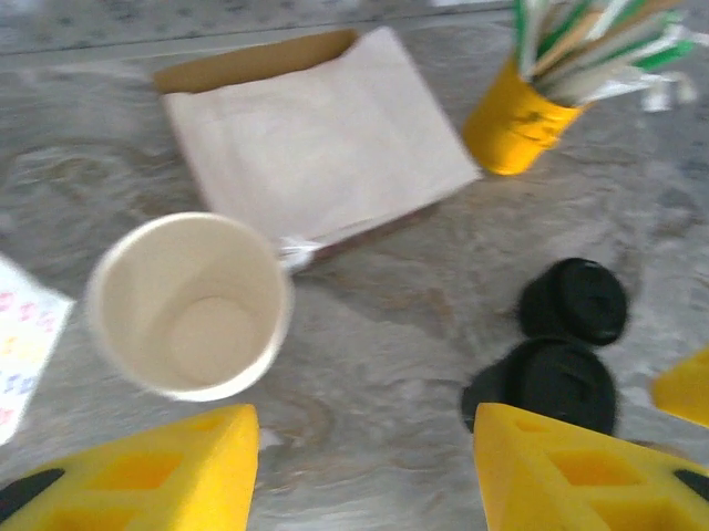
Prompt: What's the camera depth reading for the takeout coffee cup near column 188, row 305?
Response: 300 mm

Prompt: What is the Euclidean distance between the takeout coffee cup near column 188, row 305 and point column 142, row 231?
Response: 103 mm

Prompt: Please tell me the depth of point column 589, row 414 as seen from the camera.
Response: 282 mm

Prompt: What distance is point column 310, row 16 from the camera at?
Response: 534 mm

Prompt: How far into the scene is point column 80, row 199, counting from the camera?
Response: 390 mm

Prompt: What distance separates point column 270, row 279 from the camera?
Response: 222 mm

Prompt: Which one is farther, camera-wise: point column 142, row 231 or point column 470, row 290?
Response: point column 470, row 290

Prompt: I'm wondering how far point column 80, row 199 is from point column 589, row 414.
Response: 447 mm

